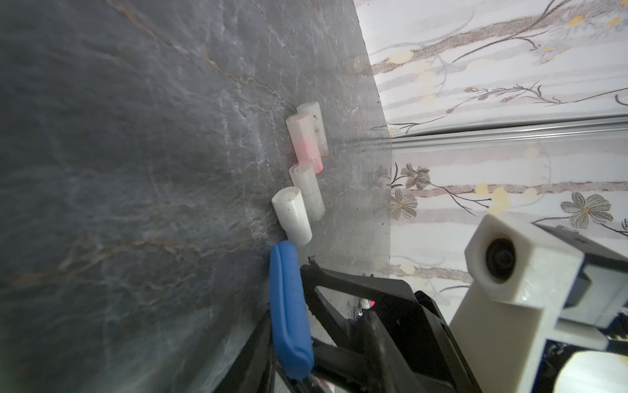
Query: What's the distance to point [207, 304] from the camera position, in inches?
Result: 3.3 inches
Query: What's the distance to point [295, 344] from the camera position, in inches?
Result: 2.8 inches
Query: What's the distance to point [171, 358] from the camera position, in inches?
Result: 2.8 inches
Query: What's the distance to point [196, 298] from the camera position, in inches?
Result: 3.1 inches
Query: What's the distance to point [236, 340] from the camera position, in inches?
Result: 3.8 inches
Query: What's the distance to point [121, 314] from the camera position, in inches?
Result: 2.3 inches
